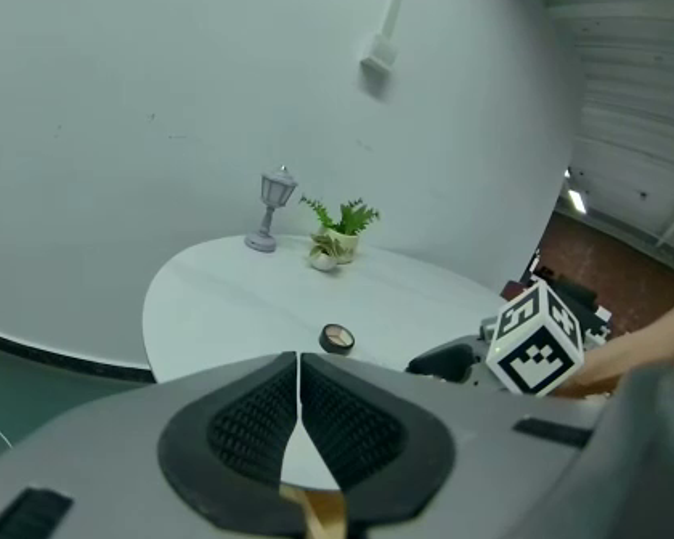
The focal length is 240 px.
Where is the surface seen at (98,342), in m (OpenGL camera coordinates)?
(-0.822, -0.296, -0.615)

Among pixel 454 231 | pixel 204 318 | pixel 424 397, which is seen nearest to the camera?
pixel 424 397

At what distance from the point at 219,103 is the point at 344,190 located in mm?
442

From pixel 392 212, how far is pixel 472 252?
0.666 meters

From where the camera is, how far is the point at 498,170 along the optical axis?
3.456 feet

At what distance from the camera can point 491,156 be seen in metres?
0.983

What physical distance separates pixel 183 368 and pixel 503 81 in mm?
1439

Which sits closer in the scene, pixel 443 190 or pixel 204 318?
pixel 204 318

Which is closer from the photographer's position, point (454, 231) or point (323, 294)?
point (323, 294)

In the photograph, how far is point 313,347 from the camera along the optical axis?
33.2cm

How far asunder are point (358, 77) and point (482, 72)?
614mm

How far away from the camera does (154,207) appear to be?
20.27 inches

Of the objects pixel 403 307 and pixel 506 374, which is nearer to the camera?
pixel 506 374

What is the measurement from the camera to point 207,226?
607 mm

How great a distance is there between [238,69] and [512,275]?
2.106 meters

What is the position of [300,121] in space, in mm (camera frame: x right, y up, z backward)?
(-90, 401, -575)

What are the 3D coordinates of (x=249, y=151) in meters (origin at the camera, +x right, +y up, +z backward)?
(-0.225, 0.308, -0.557)

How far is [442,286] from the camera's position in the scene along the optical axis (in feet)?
2.626

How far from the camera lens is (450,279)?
36.11 inches

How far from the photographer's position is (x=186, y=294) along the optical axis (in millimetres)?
310

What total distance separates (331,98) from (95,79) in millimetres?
626

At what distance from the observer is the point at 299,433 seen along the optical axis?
0.215 metres

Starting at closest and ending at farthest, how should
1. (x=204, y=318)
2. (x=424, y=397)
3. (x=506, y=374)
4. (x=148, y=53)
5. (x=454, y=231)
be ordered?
(x=424, y=397) → (x=506, y=374) → (x=204, y=318) → (x=148, y=53) → (x=454, y=231)
